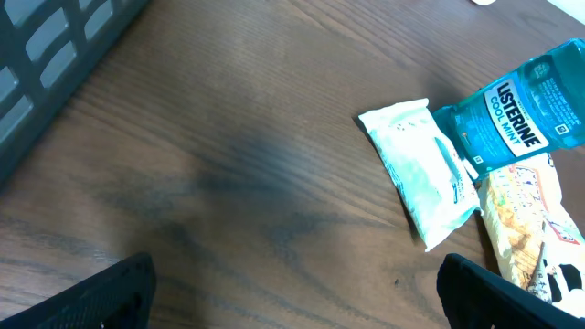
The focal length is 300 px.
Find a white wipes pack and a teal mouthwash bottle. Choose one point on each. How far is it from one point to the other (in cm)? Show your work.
White wipes pack: pixel (423, 164), depth ≈ 23.6 cm
Teal mouthwash bottle: pixel (518, 119), depth ≈ 22.2 cm
Offset across the image ≈ 7.5 cm
Depth offset = 23.6 − 22.2 = 1.4 cm
Straight-line distance = √(offset across the image² + depth offset²) = √(7.5² + 1.4²) = 7.6 cm
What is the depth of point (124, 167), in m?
0.181
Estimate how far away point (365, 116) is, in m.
0.260
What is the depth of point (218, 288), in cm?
18.0
